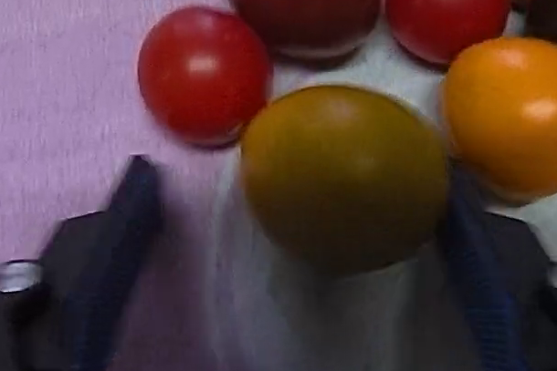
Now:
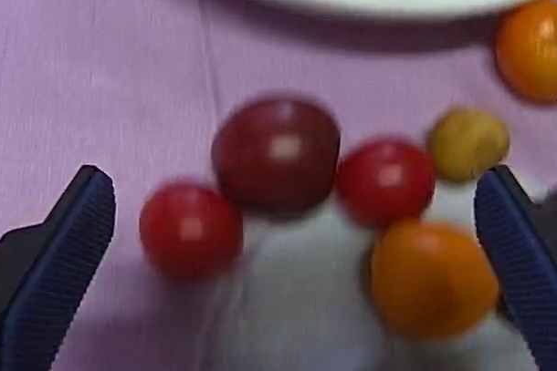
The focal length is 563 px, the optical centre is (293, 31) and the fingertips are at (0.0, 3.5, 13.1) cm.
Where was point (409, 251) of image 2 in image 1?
[489, 70]
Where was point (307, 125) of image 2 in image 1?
out of view
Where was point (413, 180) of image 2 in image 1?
out of view
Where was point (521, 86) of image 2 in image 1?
out of view
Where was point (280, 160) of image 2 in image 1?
out of view
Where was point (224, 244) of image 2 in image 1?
[246, 89]
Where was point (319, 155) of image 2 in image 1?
out of view
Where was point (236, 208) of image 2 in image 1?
[263, 48]
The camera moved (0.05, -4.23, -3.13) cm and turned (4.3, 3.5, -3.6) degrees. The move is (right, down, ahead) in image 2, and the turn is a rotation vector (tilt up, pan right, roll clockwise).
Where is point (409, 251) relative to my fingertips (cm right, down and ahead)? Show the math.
Match in image 1: (489, 70)
Lens distortion: too large to triangulate
Depth by eye: about 14.5 cm
Right of the camera: about 3.2 cm
Down from the camera: about 6.1 cm
Offset = (right, down, depth) - fingertips = (3.2, 6.1, 14.5) - (0.0, 3.5, 13.1) = (3.2, 2.6, 1.4) cm
Between the fingers? no
